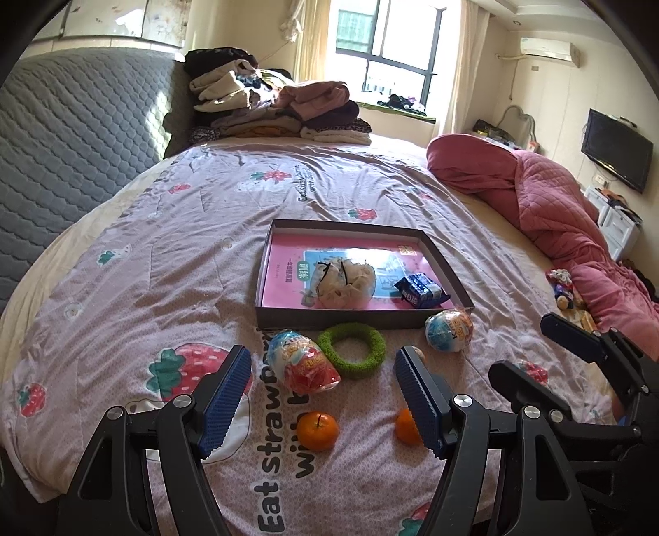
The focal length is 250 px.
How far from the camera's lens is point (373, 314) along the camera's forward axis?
303 mm

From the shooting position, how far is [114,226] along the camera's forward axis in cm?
40.4

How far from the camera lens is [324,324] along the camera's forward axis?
0.306 metres

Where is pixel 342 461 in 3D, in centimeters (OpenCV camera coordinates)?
(1.6, 16.5, 19.4)

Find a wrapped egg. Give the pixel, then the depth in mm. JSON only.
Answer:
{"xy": [304, 364], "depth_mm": 218}

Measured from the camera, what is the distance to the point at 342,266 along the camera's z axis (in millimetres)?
334

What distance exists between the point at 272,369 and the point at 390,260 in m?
0.294

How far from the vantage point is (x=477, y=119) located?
7.628 feet

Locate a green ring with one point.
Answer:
(352, 351)

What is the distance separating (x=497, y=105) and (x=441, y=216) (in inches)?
128.29

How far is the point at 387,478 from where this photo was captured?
0.179 meters

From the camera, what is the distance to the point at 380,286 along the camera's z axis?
38.4cm

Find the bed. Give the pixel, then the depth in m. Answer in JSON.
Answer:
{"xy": [123, 256], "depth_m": 0.347}

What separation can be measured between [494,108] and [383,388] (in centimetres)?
376.4

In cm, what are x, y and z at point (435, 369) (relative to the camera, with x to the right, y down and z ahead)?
(13.5, 10.5, 27.9)

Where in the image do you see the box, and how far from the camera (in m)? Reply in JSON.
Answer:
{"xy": [363, 319], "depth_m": 0.306}

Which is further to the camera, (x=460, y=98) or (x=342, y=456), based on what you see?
(x=460, y=98)

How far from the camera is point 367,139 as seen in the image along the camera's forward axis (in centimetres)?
122.0

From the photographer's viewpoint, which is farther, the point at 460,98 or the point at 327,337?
the point at 460,98

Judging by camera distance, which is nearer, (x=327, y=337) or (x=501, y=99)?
(x=327, y=337)

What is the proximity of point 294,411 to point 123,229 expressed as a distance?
49.8 cm
